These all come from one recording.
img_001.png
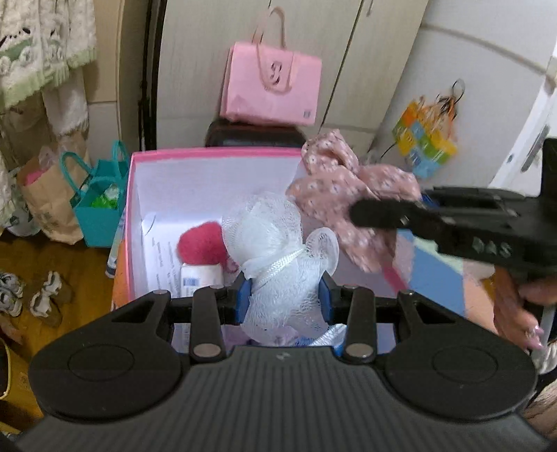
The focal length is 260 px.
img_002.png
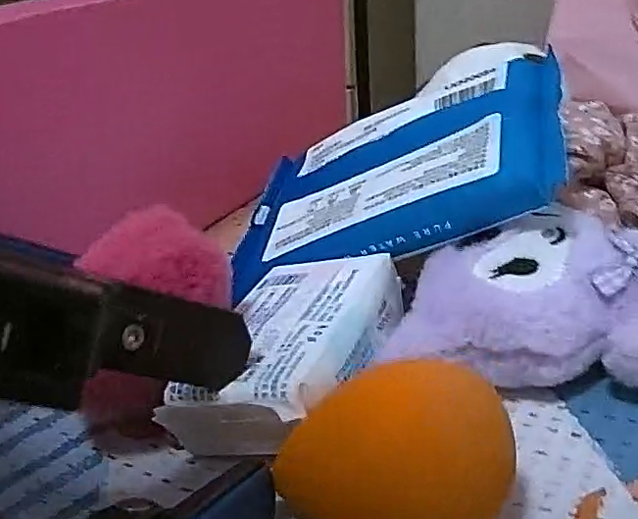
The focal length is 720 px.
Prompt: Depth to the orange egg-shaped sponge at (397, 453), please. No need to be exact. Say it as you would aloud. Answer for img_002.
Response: fourteen centimetres

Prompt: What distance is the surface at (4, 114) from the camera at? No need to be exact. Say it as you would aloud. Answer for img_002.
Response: twenty-two centimetres

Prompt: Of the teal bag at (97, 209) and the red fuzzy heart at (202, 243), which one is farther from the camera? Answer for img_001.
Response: the teal bag

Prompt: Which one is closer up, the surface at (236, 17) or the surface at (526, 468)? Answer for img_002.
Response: the surface at (526, 468)

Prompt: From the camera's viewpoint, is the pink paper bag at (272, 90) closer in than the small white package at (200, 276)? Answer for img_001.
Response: no

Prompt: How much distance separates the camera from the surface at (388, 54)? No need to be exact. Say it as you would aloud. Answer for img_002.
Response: one hundred twenty centimetres

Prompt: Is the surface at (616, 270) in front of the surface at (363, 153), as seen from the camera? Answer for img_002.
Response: yes

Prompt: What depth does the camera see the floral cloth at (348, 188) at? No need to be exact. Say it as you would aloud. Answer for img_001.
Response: sixteen centimetres

